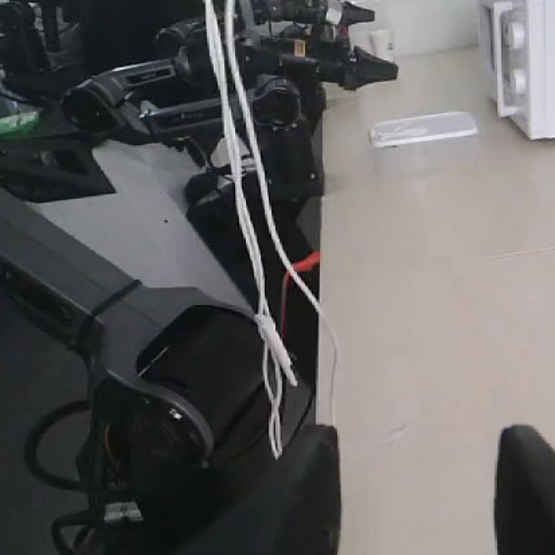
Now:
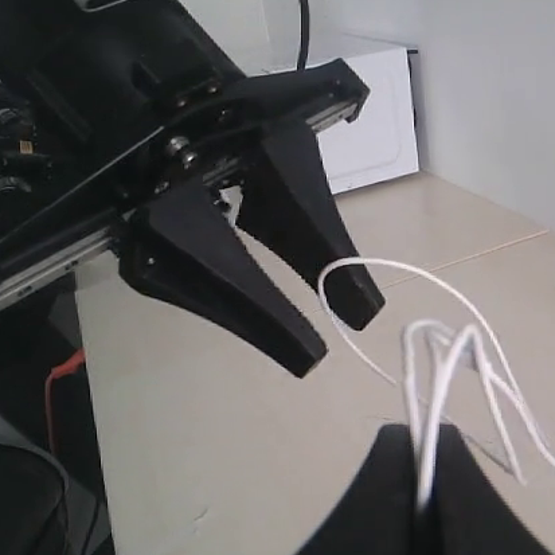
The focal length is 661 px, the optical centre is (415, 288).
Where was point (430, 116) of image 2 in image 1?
out of view
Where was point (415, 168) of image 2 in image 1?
out of view
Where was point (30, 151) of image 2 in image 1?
[303, 53]
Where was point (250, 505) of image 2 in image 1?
[447, 434]
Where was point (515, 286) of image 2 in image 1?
out of view
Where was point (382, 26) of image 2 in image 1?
out of view
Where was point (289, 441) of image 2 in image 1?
[498, 379]
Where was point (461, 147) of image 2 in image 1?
out of view
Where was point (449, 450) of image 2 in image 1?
on the gripper
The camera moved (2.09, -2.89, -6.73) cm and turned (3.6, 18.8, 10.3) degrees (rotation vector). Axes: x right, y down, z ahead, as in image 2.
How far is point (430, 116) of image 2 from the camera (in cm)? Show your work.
Match in image 1: out of view, so can't triangulate
Depth by eye ≈ 129.9 cm
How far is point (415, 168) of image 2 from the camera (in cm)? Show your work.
Match in image 1: out of view, so can't triangulate
Depth by eye ≈ 136.6 cm
